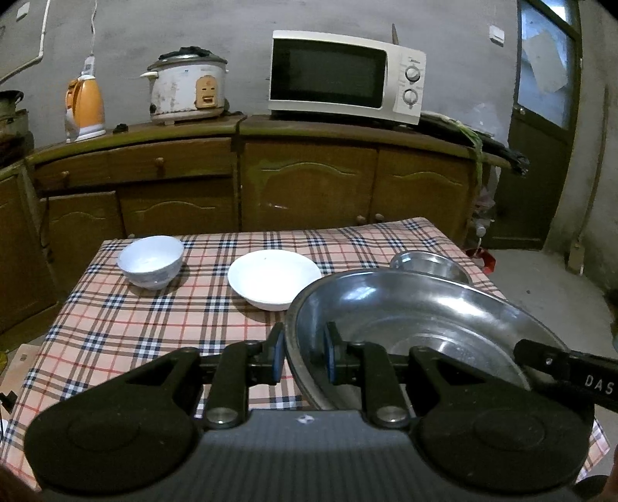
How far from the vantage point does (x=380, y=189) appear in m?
0.818

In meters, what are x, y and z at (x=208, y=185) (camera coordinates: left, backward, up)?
(0.280, -0.762, 0.220)

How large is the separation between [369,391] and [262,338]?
0.369 metres

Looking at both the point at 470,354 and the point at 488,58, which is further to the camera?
the point at 488,58

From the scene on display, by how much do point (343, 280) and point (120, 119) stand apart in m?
1.370

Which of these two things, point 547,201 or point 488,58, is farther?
point 547,201

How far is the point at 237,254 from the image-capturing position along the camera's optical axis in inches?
23.89

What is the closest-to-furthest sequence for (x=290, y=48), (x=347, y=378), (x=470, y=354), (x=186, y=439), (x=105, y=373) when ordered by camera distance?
1. (x=186, y=439)
2. (x=347, y=378)
3. (x=470, y=354)
4. (x=105, y=373)
5. (x=290, y=48)

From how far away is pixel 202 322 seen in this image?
436 millimetres

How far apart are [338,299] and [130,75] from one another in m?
1.377

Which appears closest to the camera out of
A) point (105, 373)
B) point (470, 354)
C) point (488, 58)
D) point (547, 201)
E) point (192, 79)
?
point (470, 354)

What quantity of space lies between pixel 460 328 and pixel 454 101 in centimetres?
137.6

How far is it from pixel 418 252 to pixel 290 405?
405 mm

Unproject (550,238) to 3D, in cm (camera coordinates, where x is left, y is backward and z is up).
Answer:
(-201.7, -176.0, 20.8)

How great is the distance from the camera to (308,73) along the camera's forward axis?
68.8 cm

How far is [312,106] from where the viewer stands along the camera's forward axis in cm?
74.4

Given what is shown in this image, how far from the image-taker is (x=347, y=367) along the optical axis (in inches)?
3.92

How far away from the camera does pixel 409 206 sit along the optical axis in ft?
2.806

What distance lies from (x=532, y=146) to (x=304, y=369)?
2043mm

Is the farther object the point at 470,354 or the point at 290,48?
the point at 290,48

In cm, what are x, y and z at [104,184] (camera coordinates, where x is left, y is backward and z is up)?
(62.3, -69.7, 24.3)

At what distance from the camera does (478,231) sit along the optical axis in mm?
882

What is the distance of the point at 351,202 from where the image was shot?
83.1 centimetres
